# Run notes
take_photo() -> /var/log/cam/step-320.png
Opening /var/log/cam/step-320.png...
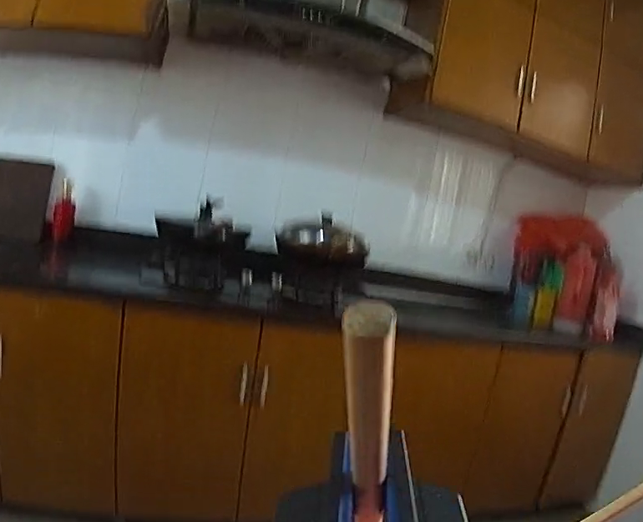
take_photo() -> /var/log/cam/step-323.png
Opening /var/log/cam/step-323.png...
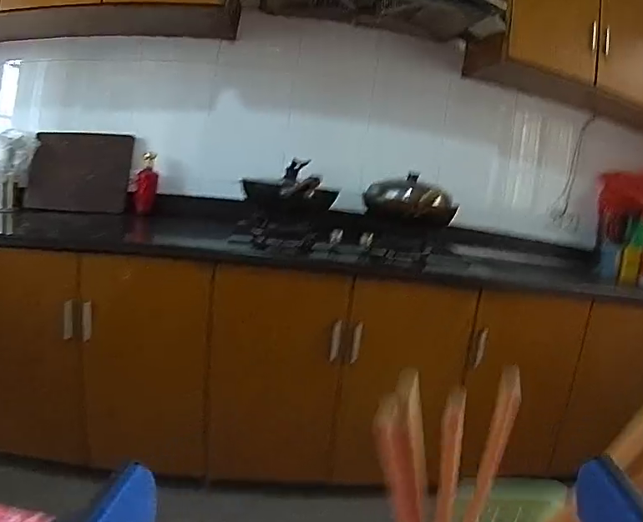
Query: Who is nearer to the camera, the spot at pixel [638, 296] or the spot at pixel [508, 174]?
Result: The spot at pixel [638, 296]
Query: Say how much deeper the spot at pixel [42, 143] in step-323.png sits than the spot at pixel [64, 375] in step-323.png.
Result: 0.37 m
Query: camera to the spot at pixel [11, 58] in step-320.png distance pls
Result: 1.59 m
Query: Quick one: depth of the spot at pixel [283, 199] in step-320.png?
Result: 1.93 m
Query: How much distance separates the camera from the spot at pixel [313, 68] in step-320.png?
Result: 1.90 m
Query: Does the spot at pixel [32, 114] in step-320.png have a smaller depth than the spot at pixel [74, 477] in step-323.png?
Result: No
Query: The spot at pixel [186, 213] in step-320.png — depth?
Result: 1.83 m
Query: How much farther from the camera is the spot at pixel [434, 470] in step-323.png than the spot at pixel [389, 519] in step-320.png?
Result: 1.46 m
